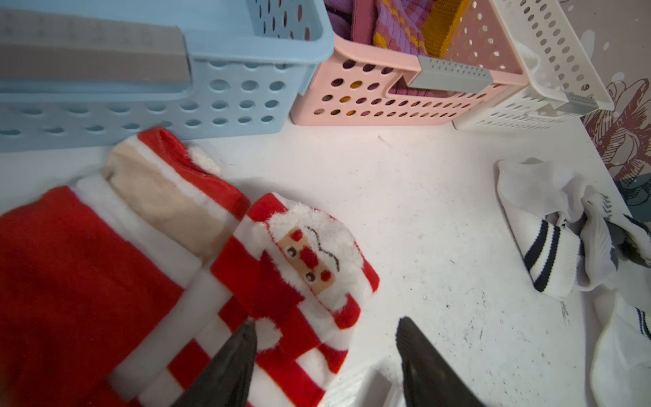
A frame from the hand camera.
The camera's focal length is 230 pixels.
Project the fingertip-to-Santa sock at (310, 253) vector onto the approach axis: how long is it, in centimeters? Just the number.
3.5
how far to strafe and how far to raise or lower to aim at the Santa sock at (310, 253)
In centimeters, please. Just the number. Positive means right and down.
(-0.7, -0.8)
